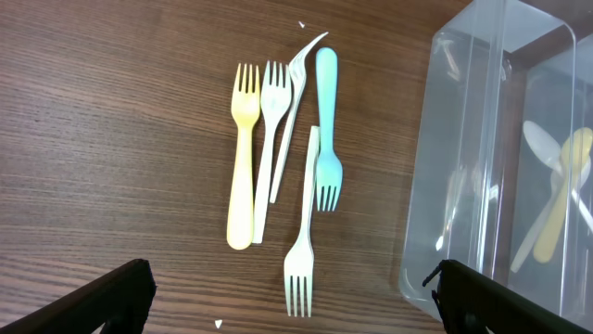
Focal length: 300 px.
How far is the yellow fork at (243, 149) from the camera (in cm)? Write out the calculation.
True size: about 15.9 cm
Opposite edges: (240, 249), (247, 71)
Size in pixels = sqrt((247 - 240)^2 + (249 - 71)^2) = 178 px
Depth = focal length * true size / size in pixels = 300 * 15.9 / 178 = 26.8 cm
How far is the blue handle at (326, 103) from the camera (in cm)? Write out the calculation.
True size: about 10.0 cm
Opposite edges: (326, 47), (326, 148)
Size in pixels = 148 - 47 = 101 px
Depth = focal length * true size / size in pixels = 300 * 10.0 / 101 = 29.7 cm
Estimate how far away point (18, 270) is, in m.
0.21
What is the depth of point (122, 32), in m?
0.25
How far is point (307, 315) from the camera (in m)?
0.27
